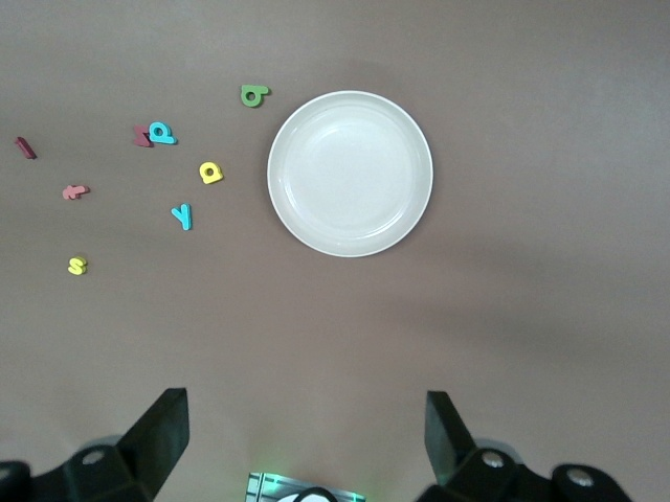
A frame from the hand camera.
How much farther from the camera is the surface at (80, 179) than the surface at (559, 52)? Reply in plain English.
Answer: Behind the surface at (559, 52), at a greater camera distance, sits the surface at (80, 179), by 8.6 centimetres.
